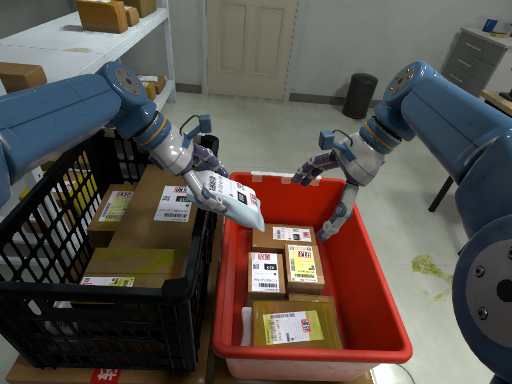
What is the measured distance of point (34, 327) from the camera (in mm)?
644

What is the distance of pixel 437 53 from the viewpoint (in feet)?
9.272

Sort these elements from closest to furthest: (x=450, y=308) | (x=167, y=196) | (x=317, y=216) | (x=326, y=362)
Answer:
(x=326, y=362) → (x=167, y=196) → (x=317, y=216) → (x=450, y=308)

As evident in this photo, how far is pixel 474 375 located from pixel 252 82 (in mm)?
2734

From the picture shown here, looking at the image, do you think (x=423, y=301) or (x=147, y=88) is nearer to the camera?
(x=423, y=301)

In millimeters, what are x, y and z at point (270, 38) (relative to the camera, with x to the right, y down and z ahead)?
(134, -1418, 2742)

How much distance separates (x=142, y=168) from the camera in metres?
0.954

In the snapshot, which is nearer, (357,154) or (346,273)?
(357,154)

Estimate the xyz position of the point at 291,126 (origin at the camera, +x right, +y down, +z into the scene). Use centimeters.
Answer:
(31.9, -58.9, 267.0)

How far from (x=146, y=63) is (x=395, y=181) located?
248.2 centimetres

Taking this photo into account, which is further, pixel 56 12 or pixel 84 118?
pixel 56 12

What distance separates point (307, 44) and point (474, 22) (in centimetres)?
148.9

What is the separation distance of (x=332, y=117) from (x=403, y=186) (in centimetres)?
108.9

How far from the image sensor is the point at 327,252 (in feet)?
3.368

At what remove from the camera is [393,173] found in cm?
222.4

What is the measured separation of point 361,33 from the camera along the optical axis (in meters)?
2.714

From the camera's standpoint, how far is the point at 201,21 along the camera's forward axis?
8.640ft

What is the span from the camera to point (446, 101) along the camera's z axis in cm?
30.6

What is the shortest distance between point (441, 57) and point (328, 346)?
3.167m

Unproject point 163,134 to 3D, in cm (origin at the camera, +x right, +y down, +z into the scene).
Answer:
(-14.0, -8.7, 45.0)

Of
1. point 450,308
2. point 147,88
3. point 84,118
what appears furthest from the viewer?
point 147,88

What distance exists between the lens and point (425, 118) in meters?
0.322

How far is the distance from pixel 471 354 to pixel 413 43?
8.646 ft
